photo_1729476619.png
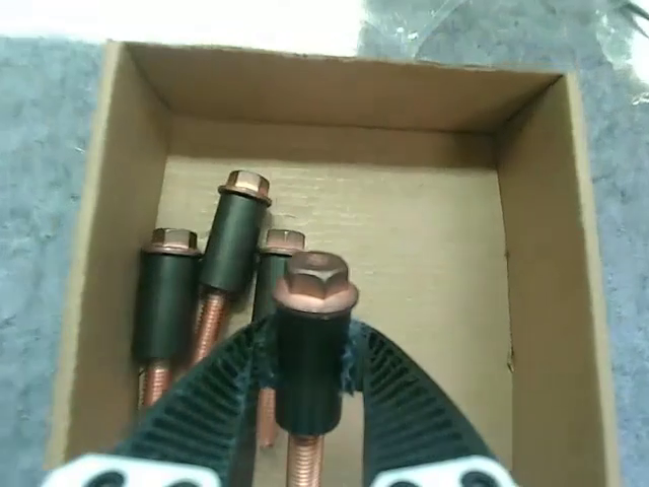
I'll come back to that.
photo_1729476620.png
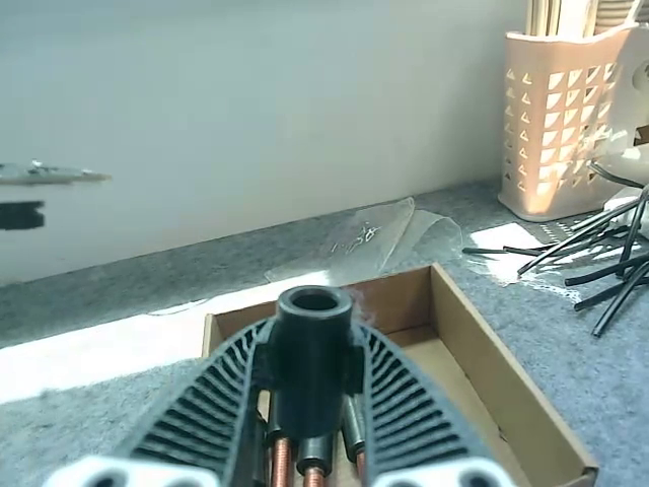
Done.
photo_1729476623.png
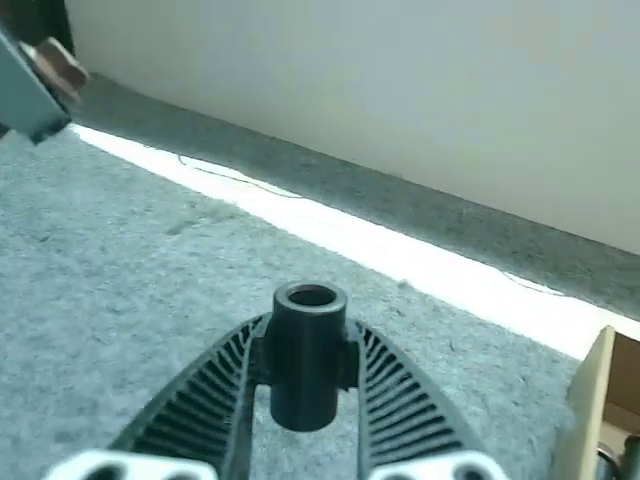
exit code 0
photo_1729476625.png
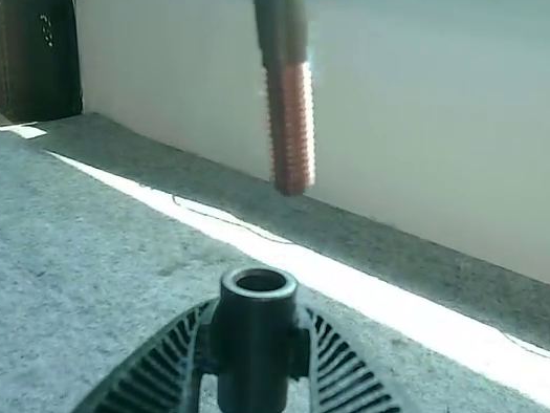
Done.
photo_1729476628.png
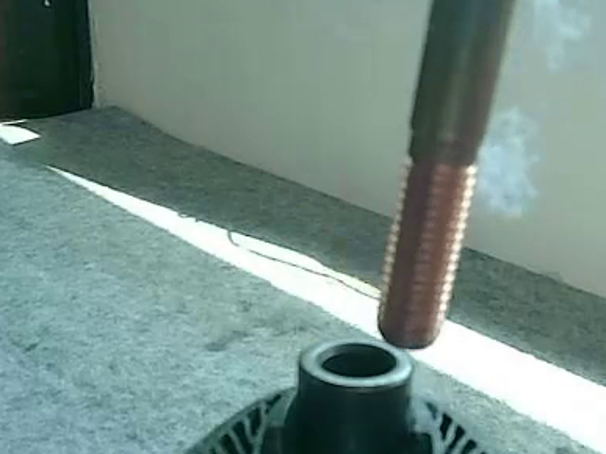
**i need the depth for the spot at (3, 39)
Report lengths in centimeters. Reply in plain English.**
The depth of the spot at (3, 39) is 73.9 centimetres.

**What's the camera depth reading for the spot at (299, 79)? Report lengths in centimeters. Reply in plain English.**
Judging by eye, the spot at (299, 79) is 61.5 centimetres from the camera.

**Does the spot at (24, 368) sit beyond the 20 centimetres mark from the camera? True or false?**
true

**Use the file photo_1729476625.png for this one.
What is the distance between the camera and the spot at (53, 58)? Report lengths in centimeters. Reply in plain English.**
Along the camera's viewing axis, the spot at (53, 58) is 72.5 centimetres out.

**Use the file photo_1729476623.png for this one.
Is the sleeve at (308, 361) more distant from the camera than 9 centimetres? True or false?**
true

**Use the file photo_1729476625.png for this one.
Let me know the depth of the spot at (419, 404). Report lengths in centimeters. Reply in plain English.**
Looking through the camera, the spot at (419, 404) is about 29.2 centimetres away.

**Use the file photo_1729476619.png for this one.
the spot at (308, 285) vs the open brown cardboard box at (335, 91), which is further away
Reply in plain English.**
Of the spot at (308, 285) and the open brown cardboard box at (335, 91), the one with the larger depth is the open brown cardboard box at (335, 91).

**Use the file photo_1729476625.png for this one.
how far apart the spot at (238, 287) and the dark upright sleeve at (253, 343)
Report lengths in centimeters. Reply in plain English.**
The dark upright sleeve at (253, 343) lies at a distance from the spot at (238, 287) of about 1.4 centimetres.

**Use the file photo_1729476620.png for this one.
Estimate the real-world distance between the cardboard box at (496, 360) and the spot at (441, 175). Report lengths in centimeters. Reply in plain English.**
The estimated distance from the spot at (441, 175) to the cardboard box at (496, 360) is 31.7 centimetres.

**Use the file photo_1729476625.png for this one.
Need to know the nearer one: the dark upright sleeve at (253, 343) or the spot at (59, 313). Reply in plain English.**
The nearer to the camera, of the dark upright sleeve at (253, 343) and the spot at (59, 313), is the dark upright sleeve at (253, 343).

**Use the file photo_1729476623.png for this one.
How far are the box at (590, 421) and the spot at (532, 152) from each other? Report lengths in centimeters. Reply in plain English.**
Taking depth into account, the box at (590, 421) and the spot at (532, 152) are 29.5 centimetres apart.

